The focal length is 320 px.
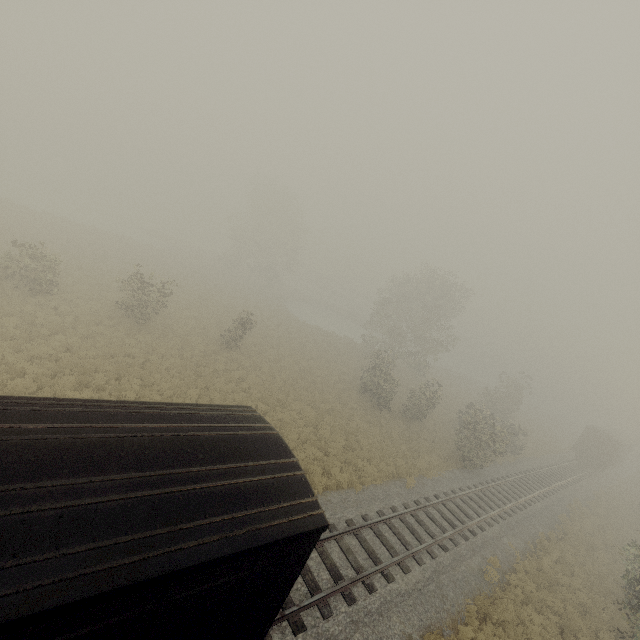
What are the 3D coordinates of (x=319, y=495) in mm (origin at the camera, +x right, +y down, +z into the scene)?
(-22, 7635, 13922)

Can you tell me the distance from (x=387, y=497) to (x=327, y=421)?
6385 millimetres

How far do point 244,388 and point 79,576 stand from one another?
17212mm

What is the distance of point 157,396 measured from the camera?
1520cm

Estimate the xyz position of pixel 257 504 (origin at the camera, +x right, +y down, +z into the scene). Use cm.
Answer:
(-101, 299, 518)

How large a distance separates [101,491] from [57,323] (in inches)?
680

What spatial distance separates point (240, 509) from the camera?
4.95 meters

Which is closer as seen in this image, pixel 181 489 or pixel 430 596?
pixel 181 489

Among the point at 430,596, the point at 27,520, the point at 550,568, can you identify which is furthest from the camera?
the point at 550,568

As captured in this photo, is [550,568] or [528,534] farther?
[528,534]

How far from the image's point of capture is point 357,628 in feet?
30.2

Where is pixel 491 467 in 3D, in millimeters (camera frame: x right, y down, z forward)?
(13909, 11963, 25953)

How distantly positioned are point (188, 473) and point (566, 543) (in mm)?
25588

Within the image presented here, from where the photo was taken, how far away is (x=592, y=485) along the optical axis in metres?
33.9

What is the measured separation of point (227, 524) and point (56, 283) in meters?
23.6

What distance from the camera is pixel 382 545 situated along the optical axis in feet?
40.9

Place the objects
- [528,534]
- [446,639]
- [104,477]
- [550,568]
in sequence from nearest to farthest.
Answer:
[104,477] → [446,639] → [550,568] → [528,534]

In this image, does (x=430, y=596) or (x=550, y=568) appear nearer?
(x=430, y=596)

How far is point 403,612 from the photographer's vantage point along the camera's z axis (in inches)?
408
